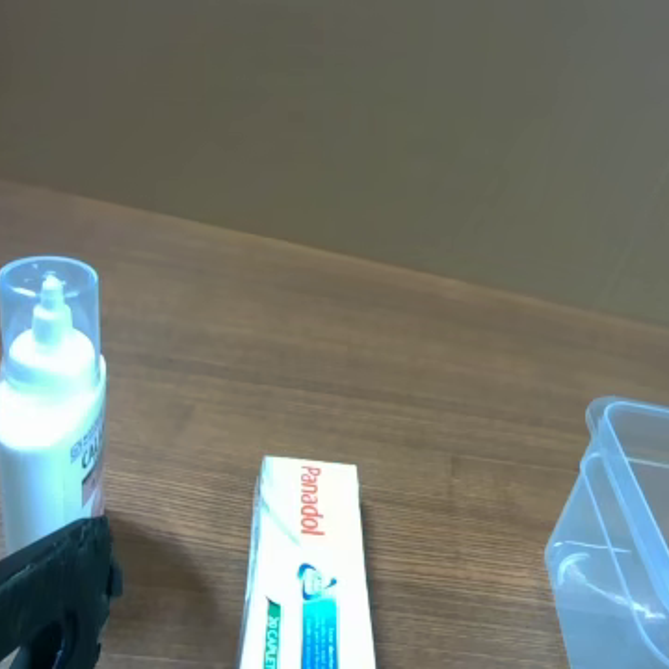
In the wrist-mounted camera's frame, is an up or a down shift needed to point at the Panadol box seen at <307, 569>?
down

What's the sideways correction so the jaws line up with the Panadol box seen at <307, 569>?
left by 43 mm

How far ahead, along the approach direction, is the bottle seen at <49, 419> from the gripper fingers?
95 mm

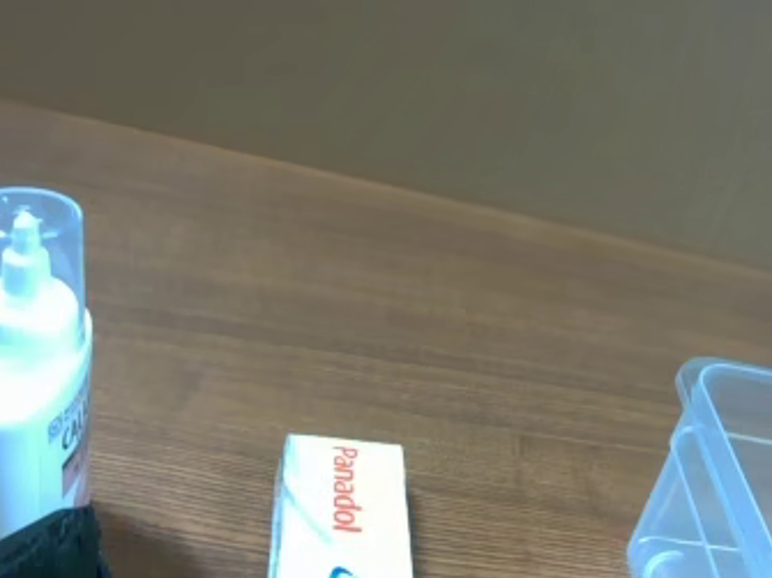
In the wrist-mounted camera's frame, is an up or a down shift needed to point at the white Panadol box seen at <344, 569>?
down

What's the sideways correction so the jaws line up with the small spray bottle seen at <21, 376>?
left by 118 mm

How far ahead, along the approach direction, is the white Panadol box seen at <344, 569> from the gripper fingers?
118 mm

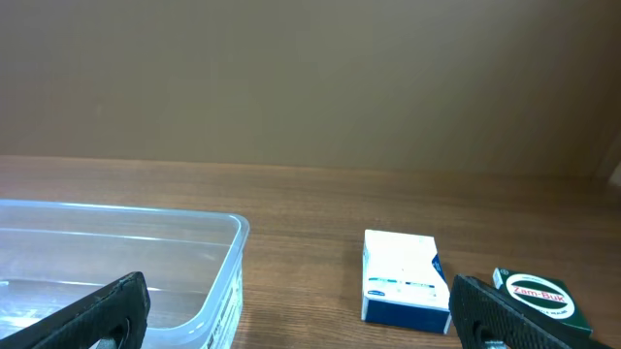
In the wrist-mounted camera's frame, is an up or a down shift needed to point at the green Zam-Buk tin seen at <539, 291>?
down

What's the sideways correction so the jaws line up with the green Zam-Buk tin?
right by 227 mm

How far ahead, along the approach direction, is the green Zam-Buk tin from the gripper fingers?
162 mm

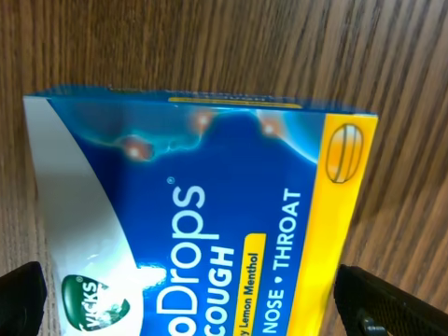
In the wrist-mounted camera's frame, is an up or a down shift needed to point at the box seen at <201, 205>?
up

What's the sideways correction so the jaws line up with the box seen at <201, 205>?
right by 1 mm

